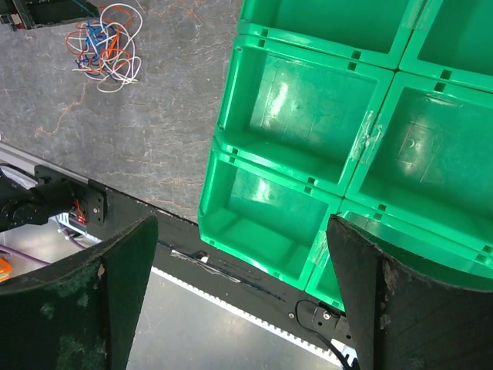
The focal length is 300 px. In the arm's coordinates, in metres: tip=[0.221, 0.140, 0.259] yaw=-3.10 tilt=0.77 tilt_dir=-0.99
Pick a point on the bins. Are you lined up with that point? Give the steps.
Bins: at (231, 146)
Going straight down, the gripper lands at: (331, 155)
Offset right in the image ≈ -0.094 m
Offset up in the image ≈ 0.015 m
Image right, in the arm's axes = (cos(yaw), sin(yaw)) = (cos(-3.10), sin(-3.10)) = (-0.999, -0.042)
Image up, in the arm's axes = (-sin(yaw), cos(yaw)) = (0.042, -0.999)
Move = offset right * image right + offset up * image up = -0.094 * (-0.999, -0.042) + 0.015 * (0.042, -0.999) = (0.095, -0.011) m
Goal = tip + move = (0.221, 0.140) + (0.095, -0.011) = (0.316, 0.129) m
Distance to move = sqrt(0.095^2 + (-0.011)^2) = 0.096 m
Lined up (within 0.02 m)? 0.096 >= 0.02, so no
